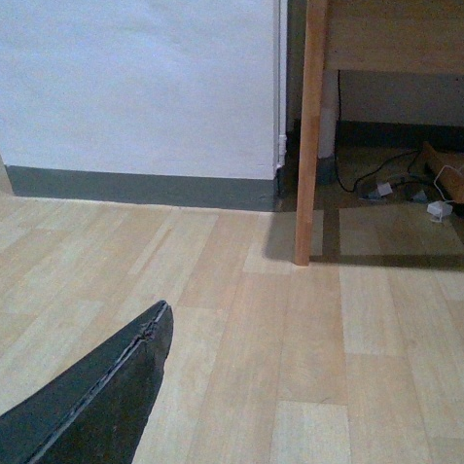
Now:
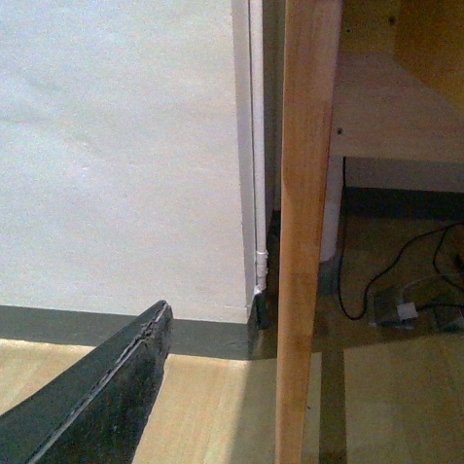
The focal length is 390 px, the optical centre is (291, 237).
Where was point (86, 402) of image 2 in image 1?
on the gripper
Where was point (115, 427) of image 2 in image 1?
on the gripper
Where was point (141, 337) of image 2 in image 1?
on the gripper
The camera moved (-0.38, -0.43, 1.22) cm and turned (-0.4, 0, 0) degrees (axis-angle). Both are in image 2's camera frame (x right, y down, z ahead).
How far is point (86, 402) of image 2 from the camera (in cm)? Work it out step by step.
In image 1: it moves with the camera, so can't triangulate
Depth ~ 6.7 cm
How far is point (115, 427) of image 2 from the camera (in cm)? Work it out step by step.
In image 1: it moves with the camera, so can't triangulate
Depth ~ 7.6 cm
